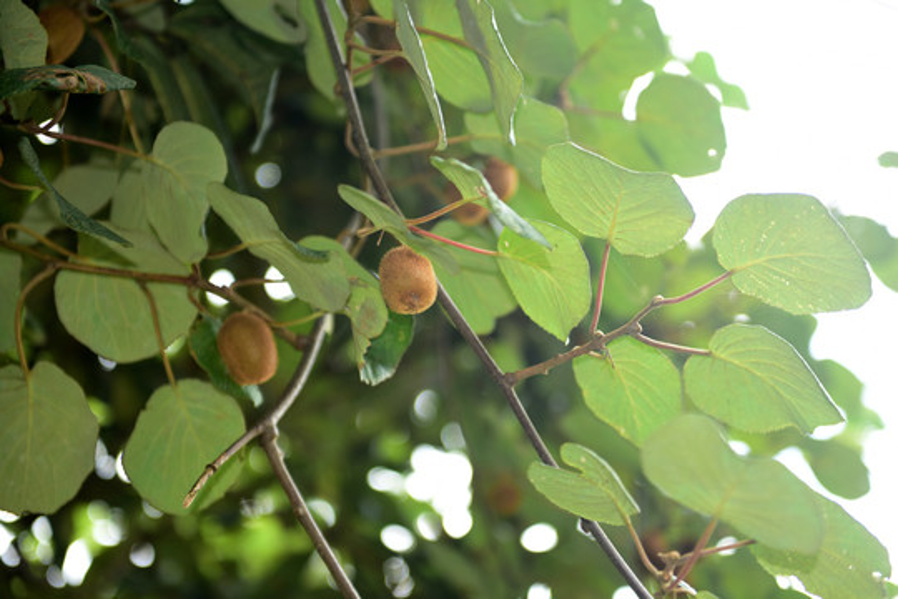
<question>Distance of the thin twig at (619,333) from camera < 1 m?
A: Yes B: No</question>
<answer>A: Yes</answer>
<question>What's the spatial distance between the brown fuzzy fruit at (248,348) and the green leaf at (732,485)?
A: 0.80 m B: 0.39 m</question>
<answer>B: 0.39 m</answer>
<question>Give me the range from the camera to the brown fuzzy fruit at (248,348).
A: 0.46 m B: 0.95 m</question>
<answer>B: 0.95 m</answer>
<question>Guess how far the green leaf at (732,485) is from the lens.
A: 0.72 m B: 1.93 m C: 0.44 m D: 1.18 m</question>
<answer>A: 0.72 m</answer>
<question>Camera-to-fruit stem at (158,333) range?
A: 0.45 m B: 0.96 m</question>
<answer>B: 0.96 m</answer>
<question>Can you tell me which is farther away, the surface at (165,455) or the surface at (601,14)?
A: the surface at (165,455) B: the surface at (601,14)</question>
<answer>B: the surface at (601,14)</answer>
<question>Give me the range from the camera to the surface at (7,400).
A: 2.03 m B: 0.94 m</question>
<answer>B: 0.94 m</answer>
